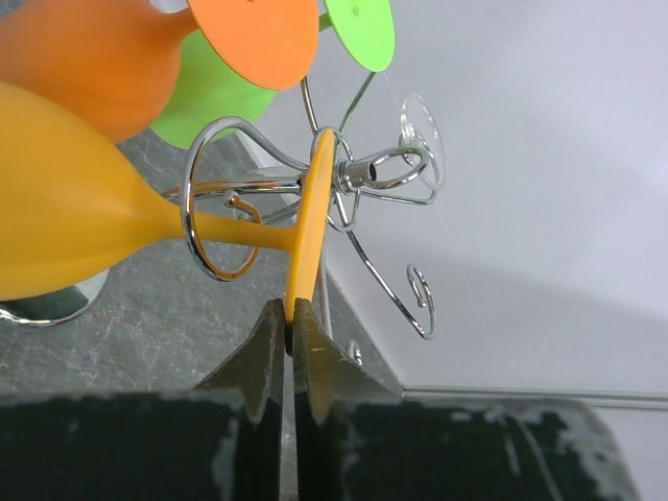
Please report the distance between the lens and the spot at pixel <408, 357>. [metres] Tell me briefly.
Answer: The camera is separated from the spot at pixel <408, 357> by 1.068 m.
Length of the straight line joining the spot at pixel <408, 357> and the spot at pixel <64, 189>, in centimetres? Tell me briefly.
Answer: From the spot at pixel <408, 357> to the spot at pixel <64, 189> it is 101.5 cm.
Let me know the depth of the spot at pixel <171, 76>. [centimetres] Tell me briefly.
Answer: Measured from the camera, the spot at pixel <171, 76> is 22.1 cm away.
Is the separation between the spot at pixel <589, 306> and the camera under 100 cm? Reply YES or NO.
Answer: YES.
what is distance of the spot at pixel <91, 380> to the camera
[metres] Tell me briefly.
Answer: The distance between the lens and the spot at pixel <91, 380> is 0.427 m.
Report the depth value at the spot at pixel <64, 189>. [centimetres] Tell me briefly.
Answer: The depth of the spot at pixel <64, 189> is 12.0 cm.
